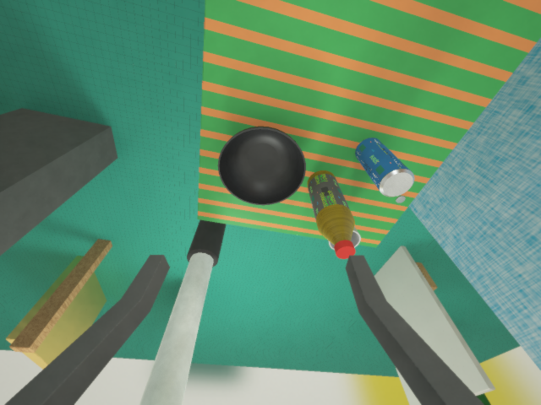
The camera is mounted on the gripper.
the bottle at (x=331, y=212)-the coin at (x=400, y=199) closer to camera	the bottle
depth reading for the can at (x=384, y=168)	0.4 meters
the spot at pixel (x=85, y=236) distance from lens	1.9 meters
